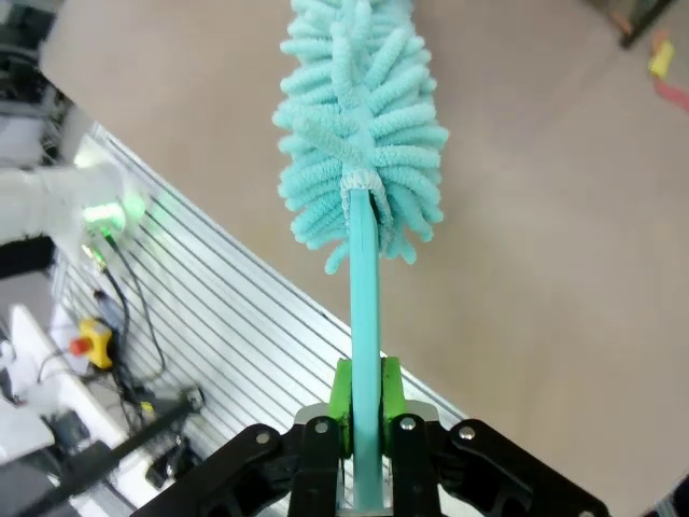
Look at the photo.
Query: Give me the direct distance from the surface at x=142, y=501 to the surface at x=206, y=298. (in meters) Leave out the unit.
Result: 0.502
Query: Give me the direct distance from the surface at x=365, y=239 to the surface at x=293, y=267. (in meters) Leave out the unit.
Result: 0.285
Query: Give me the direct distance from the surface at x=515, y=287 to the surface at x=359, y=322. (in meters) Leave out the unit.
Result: 0.264
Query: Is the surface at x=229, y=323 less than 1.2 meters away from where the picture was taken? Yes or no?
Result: yes
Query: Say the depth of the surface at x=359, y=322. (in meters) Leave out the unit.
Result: 0.121
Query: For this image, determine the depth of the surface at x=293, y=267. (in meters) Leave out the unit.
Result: 0.402
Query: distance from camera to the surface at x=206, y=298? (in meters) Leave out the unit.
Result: 0.617
